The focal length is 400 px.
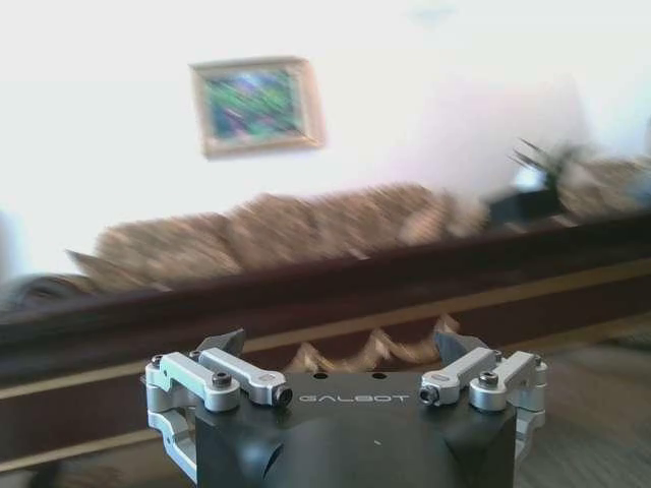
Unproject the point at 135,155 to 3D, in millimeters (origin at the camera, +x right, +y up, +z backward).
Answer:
(-1194, 597, -2562)

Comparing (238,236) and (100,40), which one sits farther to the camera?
(100,40)

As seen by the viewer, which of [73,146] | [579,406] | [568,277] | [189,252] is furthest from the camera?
[73,146]

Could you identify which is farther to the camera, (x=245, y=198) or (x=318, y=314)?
(x=245, y=198)

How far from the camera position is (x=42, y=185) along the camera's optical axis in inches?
96.88

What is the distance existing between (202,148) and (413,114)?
1501 millimetres

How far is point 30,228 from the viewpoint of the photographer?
2426mm

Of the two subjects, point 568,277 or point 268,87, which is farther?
point 268,87

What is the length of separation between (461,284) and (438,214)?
1486 mm

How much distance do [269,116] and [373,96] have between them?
30.17 inches

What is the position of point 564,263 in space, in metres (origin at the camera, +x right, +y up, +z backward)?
(0.385, -0.027, -0.625)

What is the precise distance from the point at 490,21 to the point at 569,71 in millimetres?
738

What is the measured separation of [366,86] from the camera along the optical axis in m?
2.836

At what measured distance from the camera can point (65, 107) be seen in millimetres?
2523

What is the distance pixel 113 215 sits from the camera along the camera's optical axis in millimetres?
2509

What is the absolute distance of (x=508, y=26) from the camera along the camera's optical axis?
3056 millimetres

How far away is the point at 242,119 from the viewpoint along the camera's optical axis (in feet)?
8.790

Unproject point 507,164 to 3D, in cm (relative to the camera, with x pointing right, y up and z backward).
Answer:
(138.5, 61.7, -293.9)

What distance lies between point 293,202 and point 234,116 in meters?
0.770

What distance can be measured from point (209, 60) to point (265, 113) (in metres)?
0.527

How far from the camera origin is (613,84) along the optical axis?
9.358ft

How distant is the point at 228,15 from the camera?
2.735 metres

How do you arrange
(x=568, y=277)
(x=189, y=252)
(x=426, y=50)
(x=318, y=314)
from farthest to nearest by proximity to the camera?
1. (x=426, y=50)
2. (x=189, y=252)
3. (x=568, y=277)
4. (x=318, y=314)
